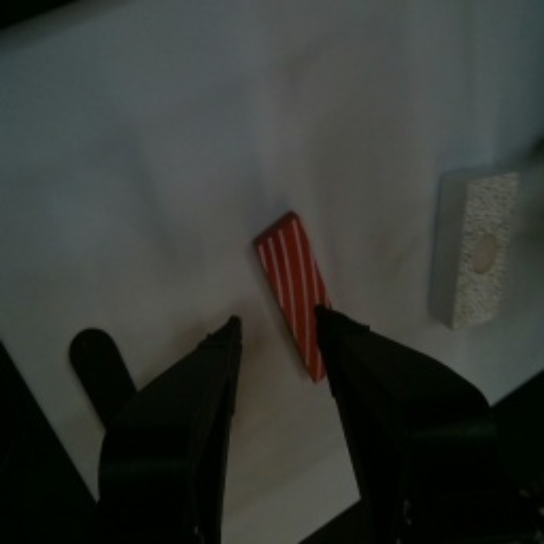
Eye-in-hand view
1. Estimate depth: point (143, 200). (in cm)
16
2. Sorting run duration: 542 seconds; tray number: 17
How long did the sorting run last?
The sorting run lasted 542 seconds.
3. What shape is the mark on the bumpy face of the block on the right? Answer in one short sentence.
The mark is roughly round.
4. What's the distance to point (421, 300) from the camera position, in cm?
22
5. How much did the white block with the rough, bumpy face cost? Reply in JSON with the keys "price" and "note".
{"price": null, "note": "The photo doesn't show what the block cost, so I can't tell."}
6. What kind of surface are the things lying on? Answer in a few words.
A plain, pale surface
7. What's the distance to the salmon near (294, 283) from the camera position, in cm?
18
